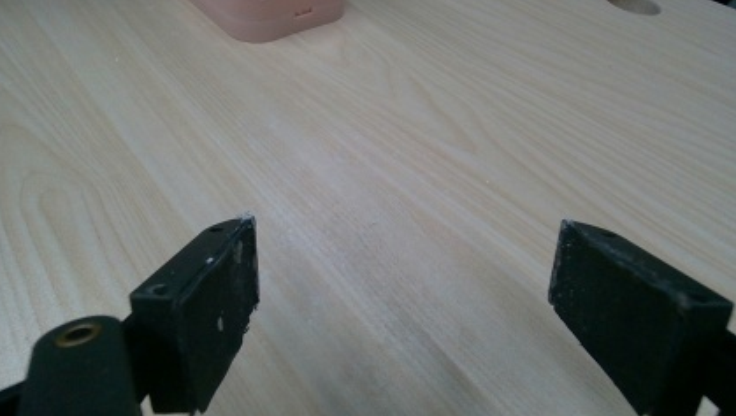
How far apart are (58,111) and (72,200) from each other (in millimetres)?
60

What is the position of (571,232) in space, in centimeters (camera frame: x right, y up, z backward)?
(4.6, -0.6, -8.6)

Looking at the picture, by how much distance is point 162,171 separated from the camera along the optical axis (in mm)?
164

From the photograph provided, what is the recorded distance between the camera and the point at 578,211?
172mm

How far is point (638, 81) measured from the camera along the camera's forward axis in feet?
0.801

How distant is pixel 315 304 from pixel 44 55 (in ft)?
0.674

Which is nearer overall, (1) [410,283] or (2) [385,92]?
(1) [410,283]

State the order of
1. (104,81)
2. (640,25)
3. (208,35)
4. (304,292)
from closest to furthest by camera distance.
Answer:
(304,292) < (104,81) < (208,35) < (640,25)

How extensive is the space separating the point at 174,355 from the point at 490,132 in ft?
0.586

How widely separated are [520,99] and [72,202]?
0.226 m

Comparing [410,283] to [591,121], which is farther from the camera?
[591,121]

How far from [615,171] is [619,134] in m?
0.032

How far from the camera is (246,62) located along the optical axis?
217 mm

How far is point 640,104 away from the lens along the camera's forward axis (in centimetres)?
22.9

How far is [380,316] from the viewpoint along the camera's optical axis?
0.134m

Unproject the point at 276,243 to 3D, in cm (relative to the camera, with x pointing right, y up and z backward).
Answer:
(-3.5, -1.4, -14.8)

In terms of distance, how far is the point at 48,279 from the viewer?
13.0 centimetres

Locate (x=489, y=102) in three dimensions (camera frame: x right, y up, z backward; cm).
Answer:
(6.8, 6.0, -21.6)

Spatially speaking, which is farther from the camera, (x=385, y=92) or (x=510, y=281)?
(x=385, y=92)

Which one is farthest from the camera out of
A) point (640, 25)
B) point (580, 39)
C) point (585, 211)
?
point (640, 25)

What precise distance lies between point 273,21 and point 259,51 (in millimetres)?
21

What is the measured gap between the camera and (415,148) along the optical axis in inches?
7.35

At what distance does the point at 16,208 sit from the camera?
0.146 metres
